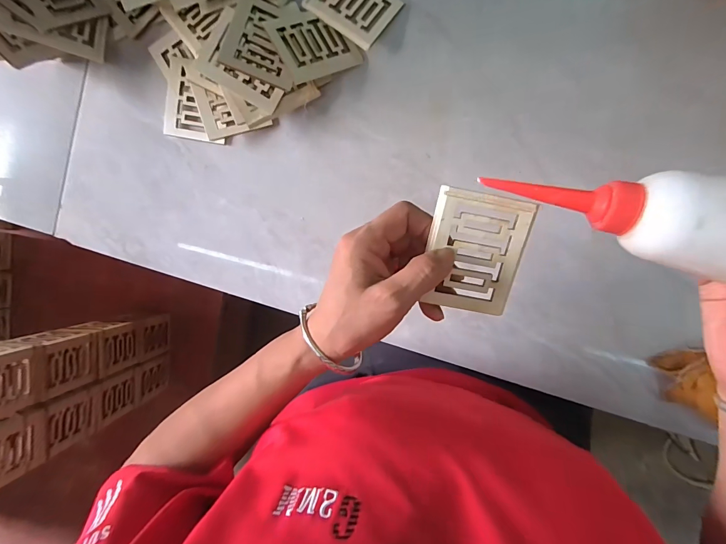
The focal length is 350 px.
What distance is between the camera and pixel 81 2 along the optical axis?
1.177 feet

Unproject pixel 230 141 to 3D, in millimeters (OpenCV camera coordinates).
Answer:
(-144, -142, 384)

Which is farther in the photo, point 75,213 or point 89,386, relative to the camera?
point 89,386

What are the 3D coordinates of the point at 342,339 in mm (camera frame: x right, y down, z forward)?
(-13, 43, 226)

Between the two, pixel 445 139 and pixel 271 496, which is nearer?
pixel 271 496

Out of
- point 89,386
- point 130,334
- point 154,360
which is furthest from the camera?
point 154,360

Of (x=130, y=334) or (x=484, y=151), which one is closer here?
(x=484, y=151)

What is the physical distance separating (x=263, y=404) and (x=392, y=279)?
13.6 cm

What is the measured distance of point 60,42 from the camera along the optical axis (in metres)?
0.348

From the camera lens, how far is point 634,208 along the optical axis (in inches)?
7.35

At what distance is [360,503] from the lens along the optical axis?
0.196 metres

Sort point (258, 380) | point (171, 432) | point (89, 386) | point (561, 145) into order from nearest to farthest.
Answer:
point (258, 380) → point (171, 432) → point (561, 145) → point (89, 386)

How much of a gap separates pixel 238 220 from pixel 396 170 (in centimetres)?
18.3

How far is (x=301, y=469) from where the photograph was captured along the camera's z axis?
218 mm

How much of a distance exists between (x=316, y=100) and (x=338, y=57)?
1.82 inches

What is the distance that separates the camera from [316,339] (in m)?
0.233

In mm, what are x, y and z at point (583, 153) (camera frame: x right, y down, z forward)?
(221, -119, 354)

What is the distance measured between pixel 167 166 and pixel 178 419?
0.272m

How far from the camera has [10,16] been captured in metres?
0.329

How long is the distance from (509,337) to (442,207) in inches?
8.30

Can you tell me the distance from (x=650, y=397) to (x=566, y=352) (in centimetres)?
9.1

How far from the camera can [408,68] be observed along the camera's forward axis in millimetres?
364

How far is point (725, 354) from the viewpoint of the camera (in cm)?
22.0
